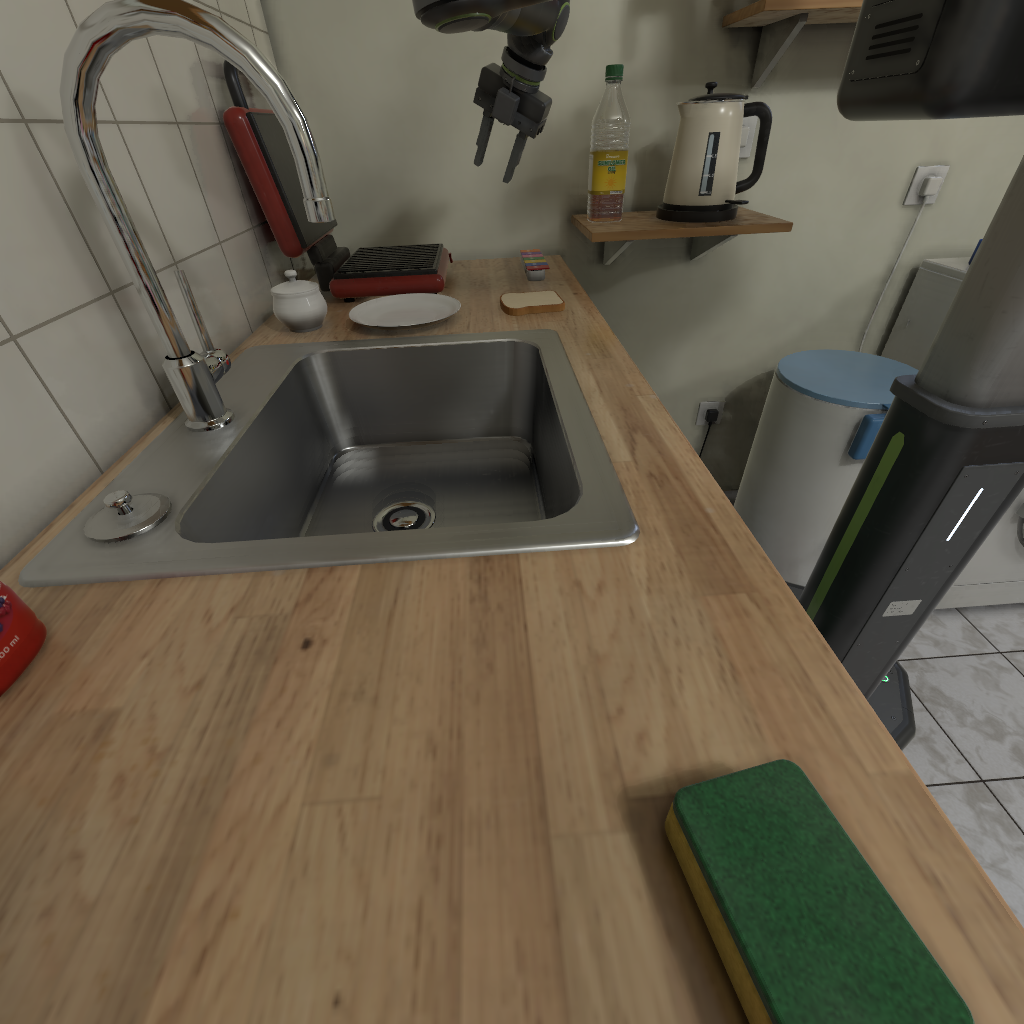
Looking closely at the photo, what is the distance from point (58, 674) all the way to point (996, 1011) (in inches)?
19.98

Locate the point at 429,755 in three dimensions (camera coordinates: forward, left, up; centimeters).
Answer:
(27.2, 4.6, -13.5)

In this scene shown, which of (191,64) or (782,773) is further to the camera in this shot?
(191,64)

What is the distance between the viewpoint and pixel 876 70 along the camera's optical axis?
0.519 meters

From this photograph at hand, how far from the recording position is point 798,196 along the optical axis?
1.278 m

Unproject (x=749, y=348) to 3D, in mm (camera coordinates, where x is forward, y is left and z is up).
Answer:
(1523, -736, 507)

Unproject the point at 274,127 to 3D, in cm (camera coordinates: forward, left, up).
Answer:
(88.8, 42.9, 69.5)

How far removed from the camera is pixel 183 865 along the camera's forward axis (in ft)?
0.770

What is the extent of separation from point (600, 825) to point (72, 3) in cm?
90.4

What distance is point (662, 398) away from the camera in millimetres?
1609

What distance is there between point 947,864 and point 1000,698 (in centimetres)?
148.5

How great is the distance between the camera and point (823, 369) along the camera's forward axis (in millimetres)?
1317

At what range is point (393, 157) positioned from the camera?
3.851 feet

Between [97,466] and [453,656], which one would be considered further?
[97,466]

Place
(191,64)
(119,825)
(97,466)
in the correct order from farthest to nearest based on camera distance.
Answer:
1. (191,64)
2. (97,466)
3. (119,825)

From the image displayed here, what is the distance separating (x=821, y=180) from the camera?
125.9cm

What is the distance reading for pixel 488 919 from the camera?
0.704 feet

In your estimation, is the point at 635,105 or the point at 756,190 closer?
the point at 635,105

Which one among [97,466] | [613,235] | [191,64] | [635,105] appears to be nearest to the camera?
[97,466]

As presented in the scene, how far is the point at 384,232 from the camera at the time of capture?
1.268 meters

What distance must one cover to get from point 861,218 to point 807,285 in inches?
7.38

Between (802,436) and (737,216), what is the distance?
0.560 m

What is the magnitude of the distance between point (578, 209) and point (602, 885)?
4.640 ft
